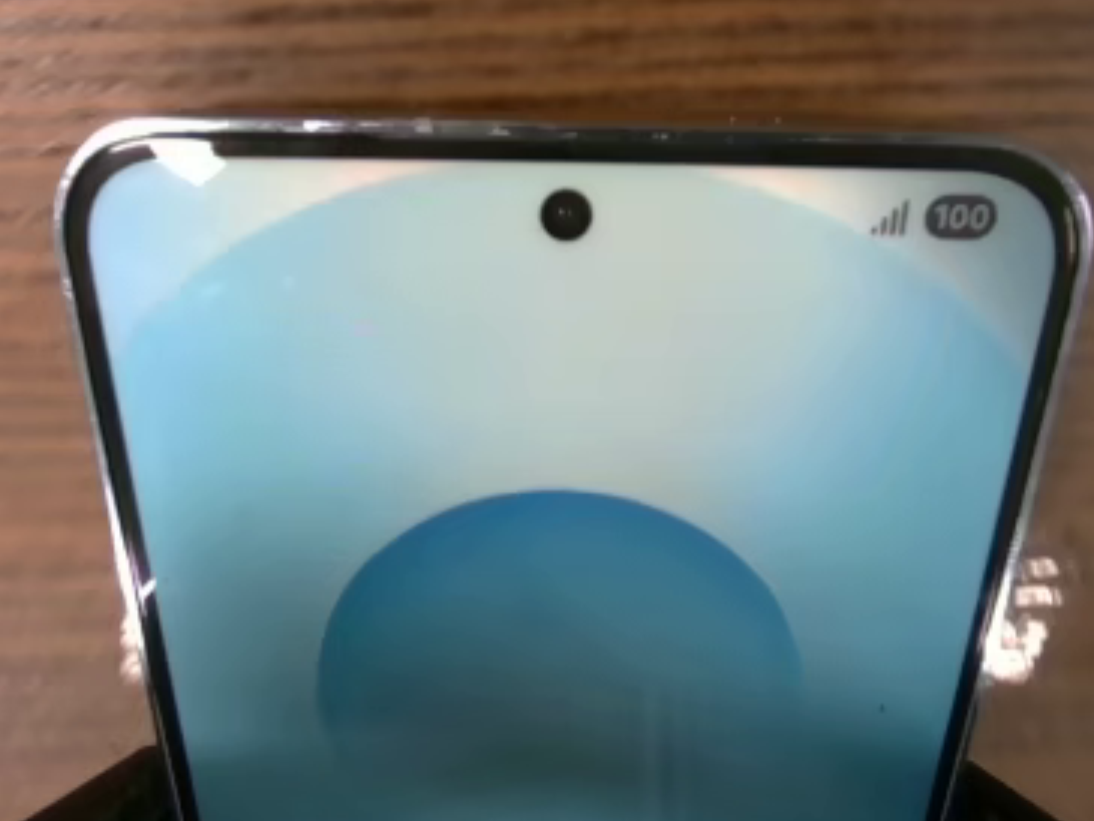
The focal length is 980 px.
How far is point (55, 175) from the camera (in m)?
0.08
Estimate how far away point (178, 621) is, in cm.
8.2
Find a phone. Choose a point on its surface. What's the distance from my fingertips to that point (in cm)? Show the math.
Where the fingertips would meet: at (556, 805), depth ≈ 9.5 cm
Phone: at (575, 398), depth ≈ 7.3 cm
Forward = object depth − fingertip depth = 7.3 − 9.5 = -2.2 cm
Right of the fingertips ≈ 0.2 cm
Down from the fingertips ≈ -3.8 cm
Straight-line distance = √(forward² + right² + down²) = √((-2.2)² + 0.2² + (-3.8)²) = 4.4 cm
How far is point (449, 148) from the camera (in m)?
0.07
